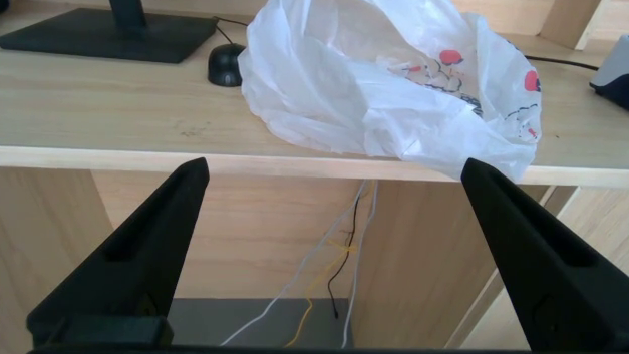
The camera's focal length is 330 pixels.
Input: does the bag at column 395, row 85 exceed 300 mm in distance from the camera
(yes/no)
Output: no
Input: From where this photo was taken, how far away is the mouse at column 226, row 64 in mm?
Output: ~363 mm
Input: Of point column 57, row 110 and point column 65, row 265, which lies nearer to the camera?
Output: point column 57, row 110
